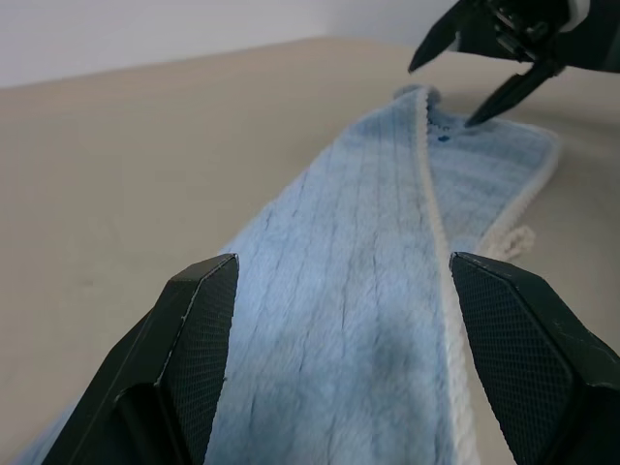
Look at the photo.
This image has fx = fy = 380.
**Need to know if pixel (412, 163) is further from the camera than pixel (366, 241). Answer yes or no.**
Yes

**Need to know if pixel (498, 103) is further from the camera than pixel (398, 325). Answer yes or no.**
Yes

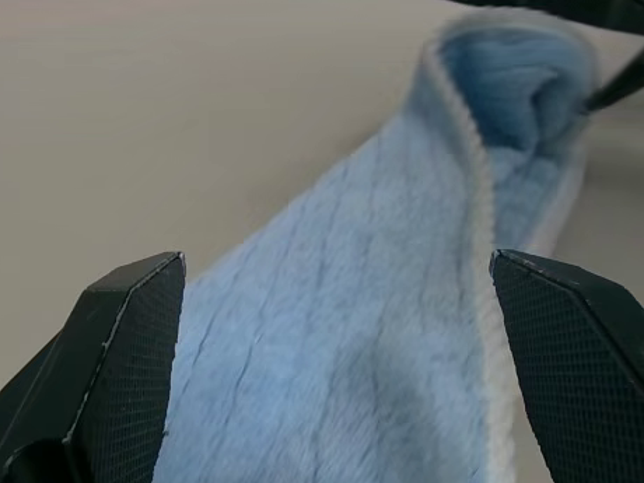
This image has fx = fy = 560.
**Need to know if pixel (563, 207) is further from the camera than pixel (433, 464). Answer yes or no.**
Yes

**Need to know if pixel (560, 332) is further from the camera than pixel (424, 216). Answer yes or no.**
No

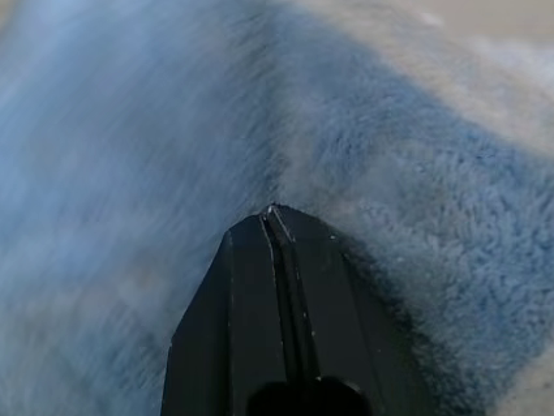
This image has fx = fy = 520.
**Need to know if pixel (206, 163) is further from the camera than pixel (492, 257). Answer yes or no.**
Yes

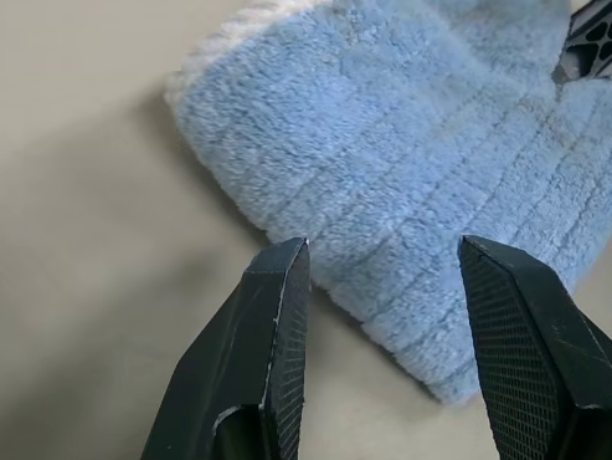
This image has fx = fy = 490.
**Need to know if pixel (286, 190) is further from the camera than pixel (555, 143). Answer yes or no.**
No

